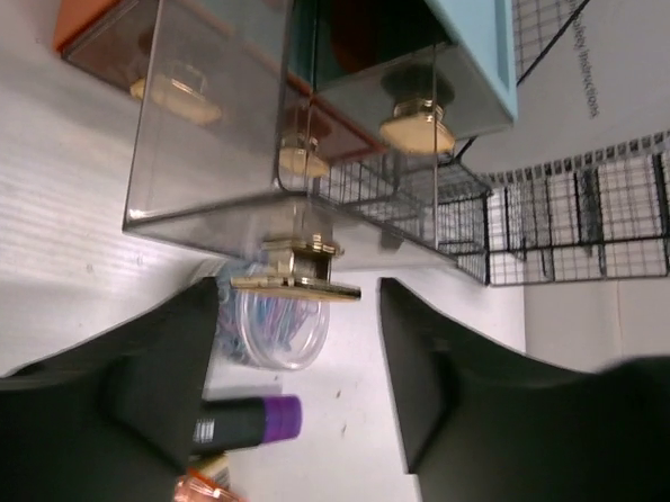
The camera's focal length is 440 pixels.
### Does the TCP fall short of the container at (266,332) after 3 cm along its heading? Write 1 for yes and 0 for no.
0

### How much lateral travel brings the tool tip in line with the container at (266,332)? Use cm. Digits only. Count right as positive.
-1.6

